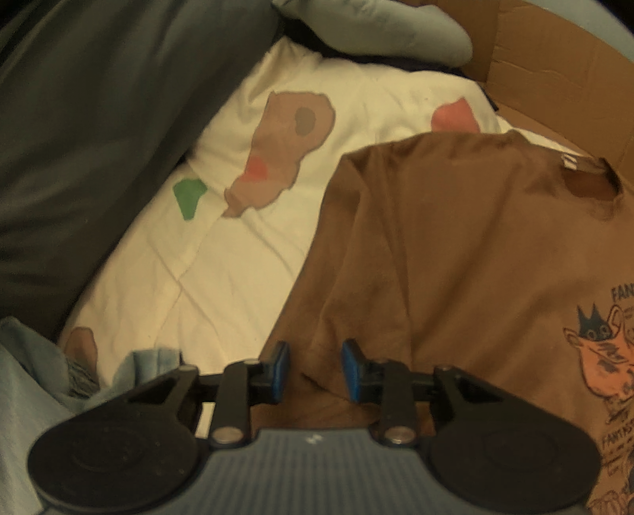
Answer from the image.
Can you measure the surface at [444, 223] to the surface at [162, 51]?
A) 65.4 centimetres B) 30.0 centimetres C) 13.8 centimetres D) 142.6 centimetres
B)
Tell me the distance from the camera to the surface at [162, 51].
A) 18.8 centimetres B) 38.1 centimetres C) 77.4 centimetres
A)
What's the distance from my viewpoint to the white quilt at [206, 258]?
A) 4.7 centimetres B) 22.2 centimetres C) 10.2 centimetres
B)
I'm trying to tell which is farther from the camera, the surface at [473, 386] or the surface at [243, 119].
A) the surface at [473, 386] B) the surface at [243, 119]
B)
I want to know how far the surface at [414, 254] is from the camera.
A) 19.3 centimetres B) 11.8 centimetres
A)
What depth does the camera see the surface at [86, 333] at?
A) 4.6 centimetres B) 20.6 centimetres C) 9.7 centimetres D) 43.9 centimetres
B)
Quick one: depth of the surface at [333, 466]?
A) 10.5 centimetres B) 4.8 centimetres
B)
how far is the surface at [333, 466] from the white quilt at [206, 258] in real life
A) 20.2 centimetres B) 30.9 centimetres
A)
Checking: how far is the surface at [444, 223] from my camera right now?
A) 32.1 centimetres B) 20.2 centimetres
B)
